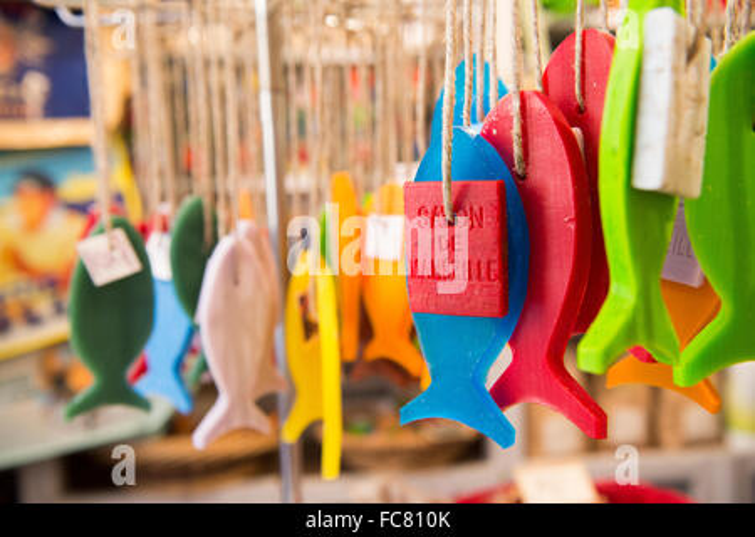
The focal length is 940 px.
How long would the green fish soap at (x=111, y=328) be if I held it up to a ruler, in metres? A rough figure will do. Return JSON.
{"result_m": 0.12}
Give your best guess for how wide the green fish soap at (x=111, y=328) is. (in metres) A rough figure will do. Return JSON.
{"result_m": 0.05}
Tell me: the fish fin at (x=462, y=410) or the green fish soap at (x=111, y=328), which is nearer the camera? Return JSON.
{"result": "fish fin"}
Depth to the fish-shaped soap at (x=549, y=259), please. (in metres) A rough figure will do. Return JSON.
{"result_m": 0.42}
